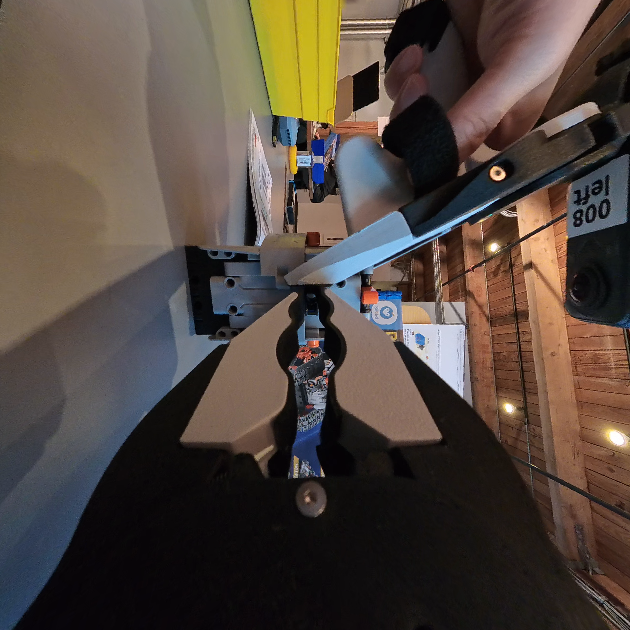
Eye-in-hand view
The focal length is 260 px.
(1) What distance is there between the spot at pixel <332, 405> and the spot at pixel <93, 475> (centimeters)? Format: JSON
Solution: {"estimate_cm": 9.3}
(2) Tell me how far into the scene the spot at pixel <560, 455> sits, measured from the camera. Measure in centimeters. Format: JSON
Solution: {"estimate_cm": 266.8}
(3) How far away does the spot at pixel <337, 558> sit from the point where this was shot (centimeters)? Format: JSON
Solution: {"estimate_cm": 4.3}
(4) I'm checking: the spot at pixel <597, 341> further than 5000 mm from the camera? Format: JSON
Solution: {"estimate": false}
